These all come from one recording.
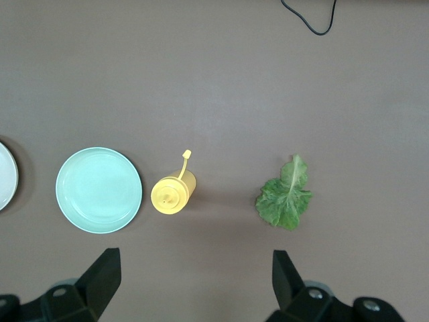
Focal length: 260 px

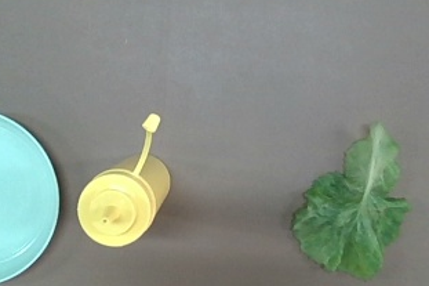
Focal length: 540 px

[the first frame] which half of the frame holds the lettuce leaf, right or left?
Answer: Right
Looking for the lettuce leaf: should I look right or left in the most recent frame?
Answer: Right
